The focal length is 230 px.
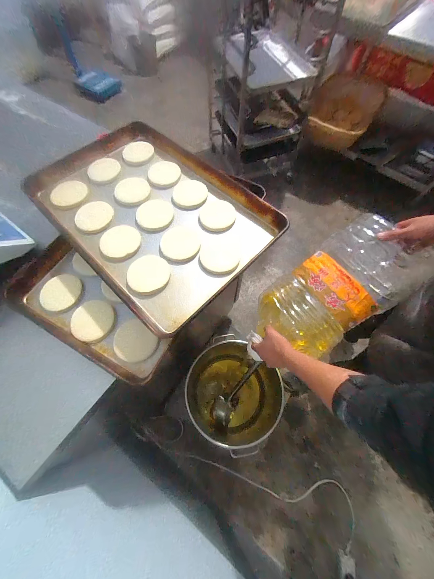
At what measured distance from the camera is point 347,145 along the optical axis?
5.226ft

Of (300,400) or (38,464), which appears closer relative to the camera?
(38,464)

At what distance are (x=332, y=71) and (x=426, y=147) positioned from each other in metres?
0.84

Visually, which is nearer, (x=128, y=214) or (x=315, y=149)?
(x=128, y=214)

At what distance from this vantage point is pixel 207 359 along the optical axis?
1.20 meters

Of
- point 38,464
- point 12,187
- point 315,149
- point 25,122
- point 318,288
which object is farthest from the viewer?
point 315,149

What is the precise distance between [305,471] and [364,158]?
1.98 meters

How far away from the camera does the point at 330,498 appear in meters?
1.02

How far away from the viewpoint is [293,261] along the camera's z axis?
147.8 centimetres

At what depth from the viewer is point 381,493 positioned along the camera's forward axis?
1.03m

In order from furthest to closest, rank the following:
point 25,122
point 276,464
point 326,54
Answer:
1. point 326,54
2. point 276,464
3. point 25,122

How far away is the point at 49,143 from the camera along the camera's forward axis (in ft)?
3.14

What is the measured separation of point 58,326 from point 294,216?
165.2 cm

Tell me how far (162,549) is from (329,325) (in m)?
0.80

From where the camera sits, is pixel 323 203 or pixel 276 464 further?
pixel 323 203

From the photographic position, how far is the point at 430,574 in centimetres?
92.1

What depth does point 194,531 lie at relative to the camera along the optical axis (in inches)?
29.40

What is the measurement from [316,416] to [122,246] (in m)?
1.22

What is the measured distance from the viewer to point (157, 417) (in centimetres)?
109.7

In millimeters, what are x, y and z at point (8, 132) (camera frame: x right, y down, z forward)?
(-844, -637, 923)

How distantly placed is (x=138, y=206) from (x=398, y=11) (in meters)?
1.82

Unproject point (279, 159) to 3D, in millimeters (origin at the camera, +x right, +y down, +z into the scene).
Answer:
(445, -925, 1634)

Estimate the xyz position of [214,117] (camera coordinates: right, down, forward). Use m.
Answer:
(-0.017, -1.264, 1.679)
